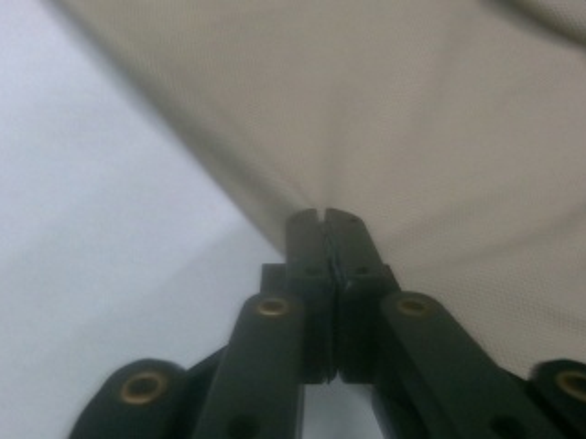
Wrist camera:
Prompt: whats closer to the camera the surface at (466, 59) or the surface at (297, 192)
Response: The surface at (297, 192).

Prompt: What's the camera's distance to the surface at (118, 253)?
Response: 10.5 cm.

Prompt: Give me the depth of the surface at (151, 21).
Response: 11.9 cm.

